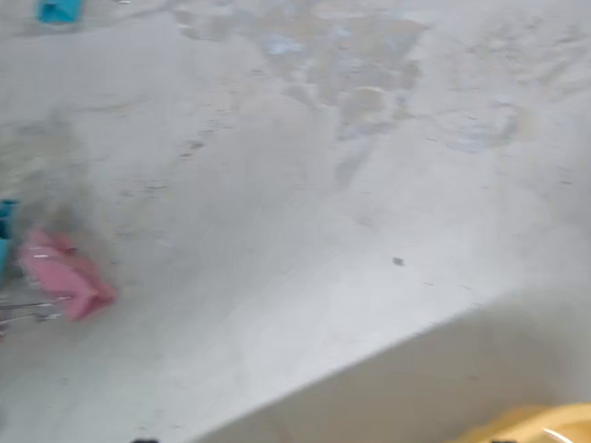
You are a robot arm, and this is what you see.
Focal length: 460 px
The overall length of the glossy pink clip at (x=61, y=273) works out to 5.4 cm.
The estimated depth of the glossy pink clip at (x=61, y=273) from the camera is 24.5 cm.
